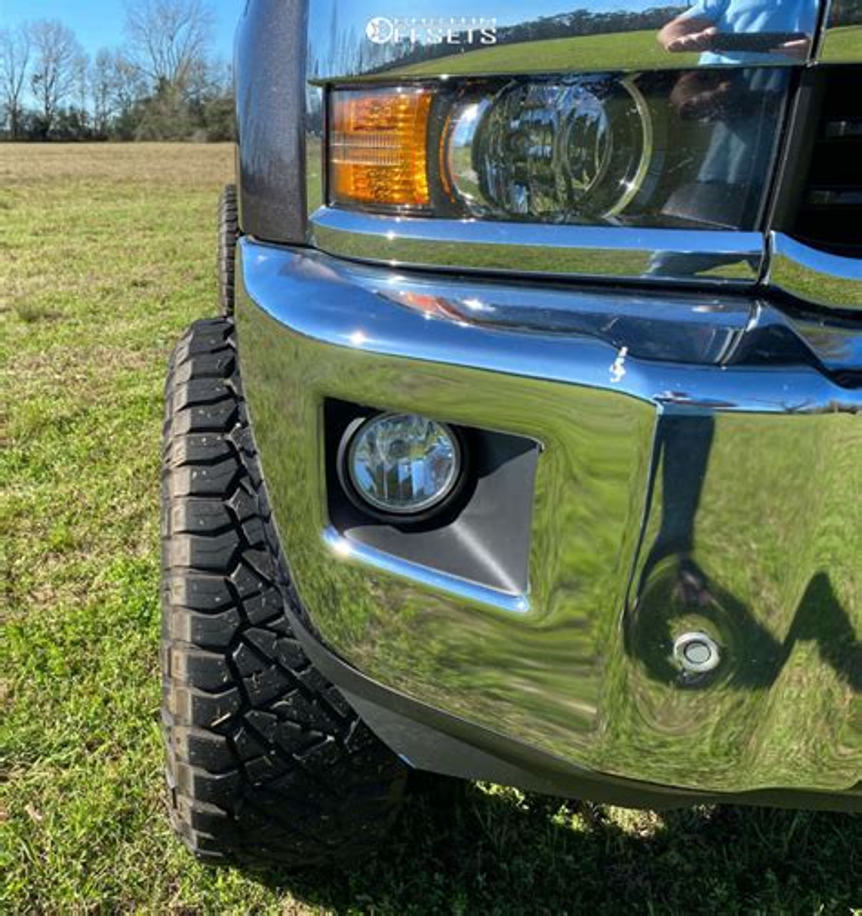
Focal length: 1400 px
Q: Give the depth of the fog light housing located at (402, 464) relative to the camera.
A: Around 1.317m
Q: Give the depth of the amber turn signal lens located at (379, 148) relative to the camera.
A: Around 1.289m
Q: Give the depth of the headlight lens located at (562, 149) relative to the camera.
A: Around 1.245m
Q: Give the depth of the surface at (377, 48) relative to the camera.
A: Around 1.252m
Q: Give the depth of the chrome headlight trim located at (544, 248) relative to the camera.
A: Around 1.252m
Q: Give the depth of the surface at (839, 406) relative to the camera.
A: Around 1.154m
